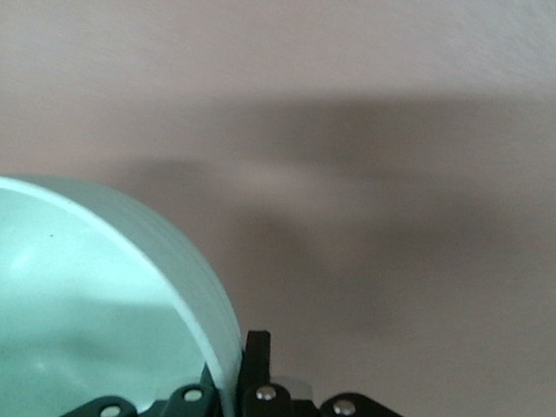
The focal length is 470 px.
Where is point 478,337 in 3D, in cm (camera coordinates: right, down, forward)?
(8.6, 5.5, 20.6)

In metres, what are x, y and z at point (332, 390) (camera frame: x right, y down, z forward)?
(0.027, 0.090, 0.237)

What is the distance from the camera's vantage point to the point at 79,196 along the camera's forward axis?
0.12 meters

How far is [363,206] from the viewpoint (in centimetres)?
20.9

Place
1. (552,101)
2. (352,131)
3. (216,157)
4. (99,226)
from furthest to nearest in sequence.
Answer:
(216,157) > (352,131) > (552,101) > (99,226)

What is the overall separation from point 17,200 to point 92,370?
7.7cm

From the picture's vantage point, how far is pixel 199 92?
0.731ft

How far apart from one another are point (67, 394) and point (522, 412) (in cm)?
18.9

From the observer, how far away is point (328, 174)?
21.1 cm

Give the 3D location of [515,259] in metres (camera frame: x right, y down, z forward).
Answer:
(0.096, 0.020, 0.192)

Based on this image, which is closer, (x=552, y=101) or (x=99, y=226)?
(x=99, y=226)

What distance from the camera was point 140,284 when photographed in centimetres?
18.6

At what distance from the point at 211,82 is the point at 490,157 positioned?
126mm

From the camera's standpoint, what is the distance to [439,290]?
20.6 centimetres

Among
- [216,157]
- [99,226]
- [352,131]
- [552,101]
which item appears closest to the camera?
[99,226]

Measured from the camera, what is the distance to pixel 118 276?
0.606 ft

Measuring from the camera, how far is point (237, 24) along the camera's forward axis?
0.681ft

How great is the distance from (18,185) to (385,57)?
0.466 feet

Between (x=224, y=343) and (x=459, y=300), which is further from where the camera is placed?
(x=459, y=300)

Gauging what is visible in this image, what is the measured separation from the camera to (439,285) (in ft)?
0.68

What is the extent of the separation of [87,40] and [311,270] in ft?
0.54

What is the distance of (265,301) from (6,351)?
0.373ft

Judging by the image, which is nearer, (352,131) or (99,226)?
(99,226)
